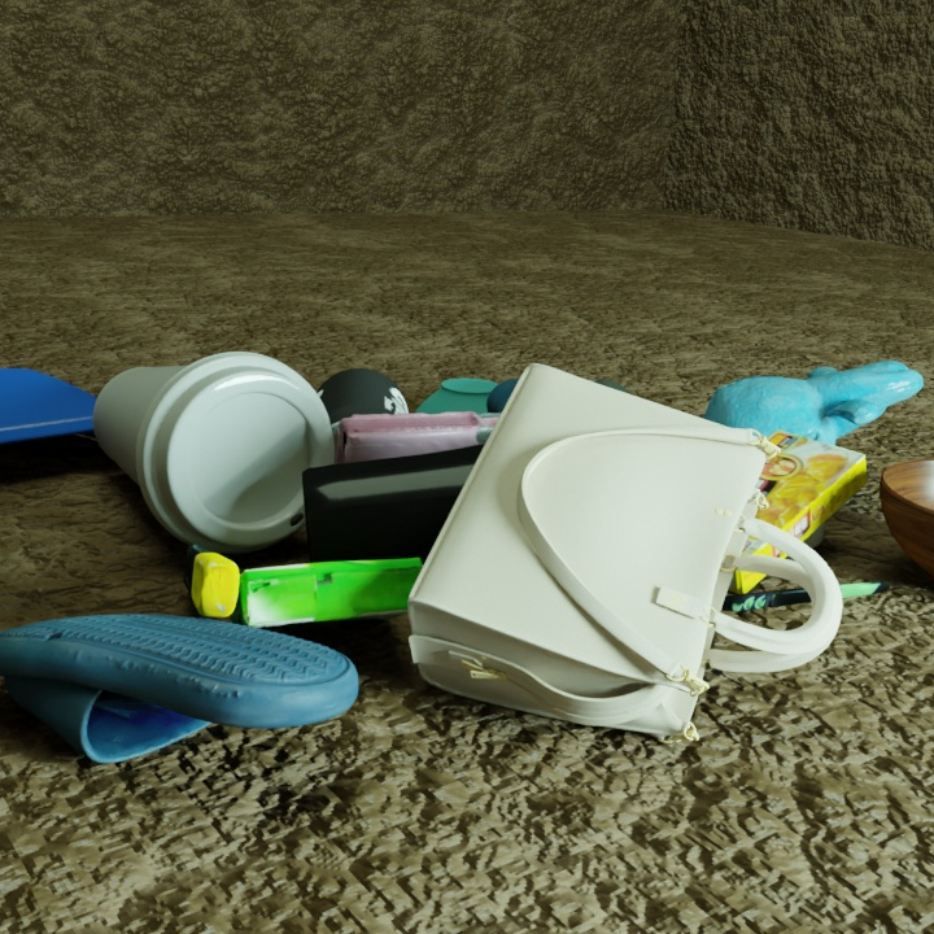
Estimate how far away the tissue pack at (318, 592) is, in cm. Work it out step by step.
Opposite edges: (239, 600), (415, 582)
Real size across the line of sight ≈ 9.6 cm
Size in the image = sqrt((415 - 239)^2 + (600 - 582)^2) = 177 px
Focal length ≈ 1190 px
Depth = focal length * real size / size in the image = 1190 * 9.6 / 177 = 64.5 cm
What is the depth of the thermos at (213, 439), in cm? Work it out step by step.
Opposite edges: (96, 439), (334, 439)
Real size across the line of sight ≈ 16.8 cm
Size in the image = 334 - 96 = 238 px
Depth = focal length * real size / size in the image = 1190 * 16.8 / 238 = 84.0 cm
